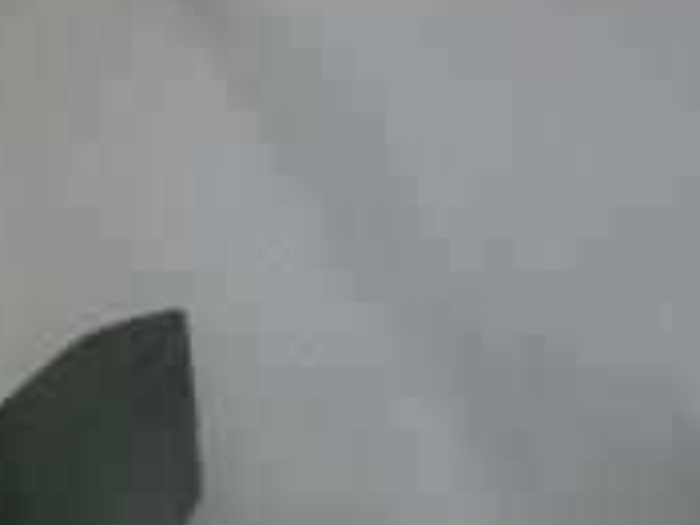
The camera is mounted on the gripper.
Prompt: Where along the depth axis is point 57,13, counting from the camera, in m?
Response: About 0.217 meters

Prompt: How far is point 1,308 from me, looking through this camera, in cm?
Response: About 18.2 centimeters

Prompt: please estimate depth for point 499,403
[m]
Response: About 0.151 meters

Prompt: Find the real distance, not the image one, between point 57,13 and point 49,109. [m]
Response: About 0.028 meters

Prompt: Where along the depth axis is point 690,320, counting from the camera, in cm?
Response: About 14.9 centimeters

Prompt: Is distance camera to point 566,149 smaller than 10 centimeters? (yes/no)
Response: No

